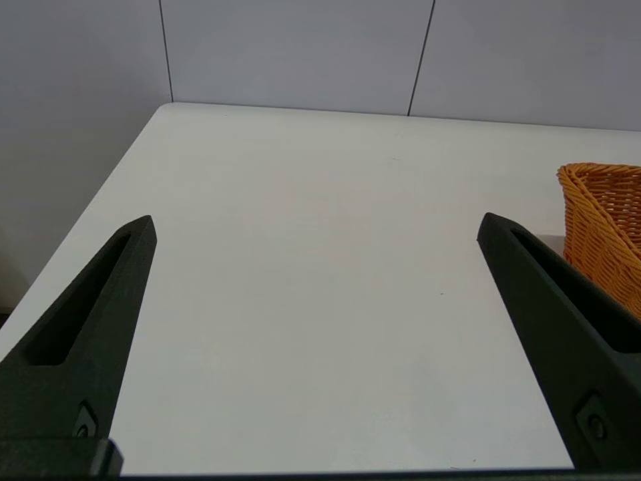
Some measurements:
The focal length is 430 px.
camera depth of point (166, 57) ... 60.2 cm
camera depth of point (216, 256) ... 38.0 cm
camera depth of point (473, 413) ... 29.3 cm
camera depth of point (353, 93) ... 63.9 cm
